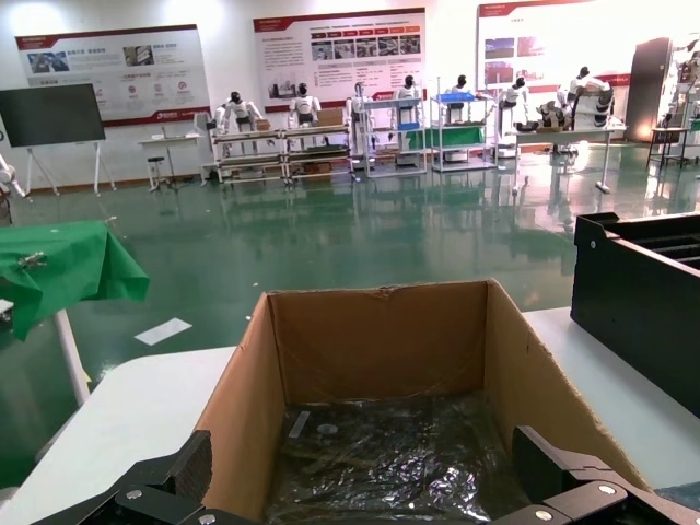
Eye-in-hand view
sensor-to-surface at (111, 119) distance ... 6.7 metres.
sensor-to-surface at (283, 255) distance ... 3.8 metres.
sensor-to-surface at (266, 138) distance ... 6.5 metres.
